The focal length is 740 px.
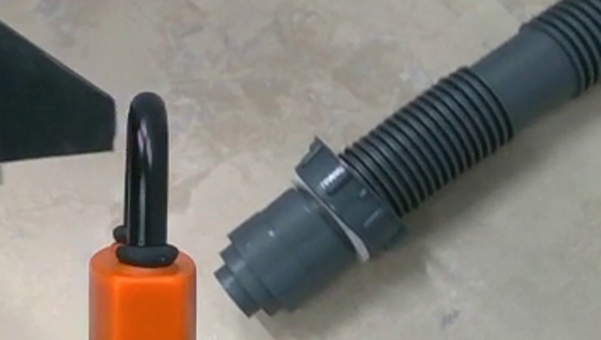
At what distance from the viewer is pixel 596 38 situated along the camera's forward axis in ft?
1.29

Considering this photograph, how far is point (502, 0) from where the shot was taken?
1.552 feet

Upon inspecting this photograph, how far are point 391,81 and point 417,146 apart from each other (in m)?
0.09

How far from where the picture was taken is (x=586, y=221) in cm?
39.2

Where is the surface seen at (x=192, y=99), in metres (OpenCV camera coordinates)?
(-0.075, -0.048, 0.505)

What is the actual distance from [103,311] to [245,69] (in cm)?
39.5

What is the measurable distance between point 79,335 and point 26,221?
0.10 meters

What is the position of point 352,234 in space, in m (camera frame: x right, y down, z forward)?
(0.024, 0.032, 0.371)

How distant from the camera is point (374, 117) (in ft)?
1.50

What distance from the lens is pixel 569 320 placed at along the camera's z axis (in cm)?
37.0

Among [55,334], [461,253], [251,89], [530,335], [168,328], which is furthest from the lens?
[251,89]

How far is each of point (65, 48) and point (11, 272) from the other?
0.19 m

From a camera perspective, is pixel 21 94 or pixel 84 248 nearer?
pixel 21 94

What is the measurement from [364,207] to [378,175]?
21 mm

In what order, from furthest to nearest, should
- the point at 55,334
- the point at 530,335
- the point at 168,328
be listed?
the point at 55,334
the point at 530,335
the point at 168,328

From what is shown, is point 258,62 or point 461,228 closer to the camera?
point 461,228

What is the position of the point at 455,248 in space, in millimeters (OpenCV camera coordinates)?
(77, 41, 403)

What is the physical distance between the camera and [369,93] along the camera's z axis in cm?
46.7

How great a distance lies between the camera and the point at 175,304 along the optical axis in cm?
12.2

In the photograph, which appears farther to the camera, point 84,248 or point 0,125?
point 84,248

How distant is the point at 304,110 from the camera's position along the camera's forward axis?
474 mm

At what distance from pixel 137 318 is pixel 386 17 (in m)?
0.40

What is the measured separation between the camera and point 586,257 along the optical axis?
38.3cm
